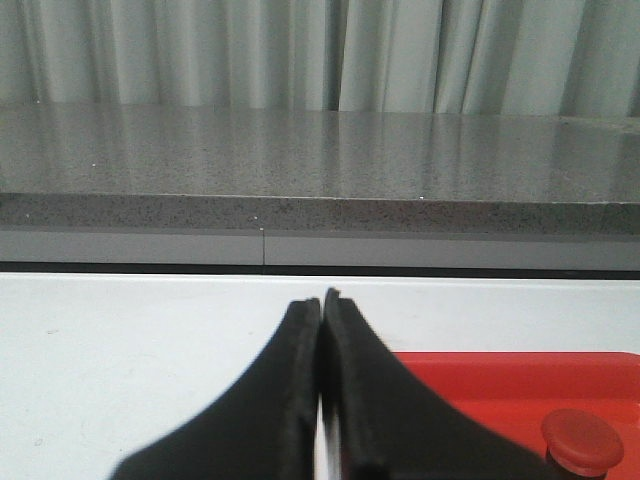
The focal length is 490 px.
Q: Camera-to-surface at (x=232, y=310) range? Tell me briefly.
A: 0.497m from the camera.
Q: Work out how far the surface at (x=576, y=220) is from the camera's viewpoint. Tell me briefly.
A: Roughly 0.546m from the viewpoint.
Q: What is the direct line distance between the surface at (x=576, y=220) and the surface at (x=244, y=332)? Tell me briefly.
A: 0.379m
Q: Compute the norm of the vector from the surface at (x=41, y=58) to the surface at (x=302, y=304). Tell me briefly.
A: Around 1.219m.
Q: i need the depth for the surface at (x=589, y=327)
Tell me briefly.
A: Roughly 0.489m from the viewpoint.
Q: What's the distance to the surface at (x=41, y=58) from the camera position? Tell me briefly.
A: Estimated at 1.101m.
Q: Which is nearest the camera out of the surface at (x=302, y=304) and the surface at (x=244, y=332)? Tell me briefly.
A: The surface at (x=302, y=304), it seems.
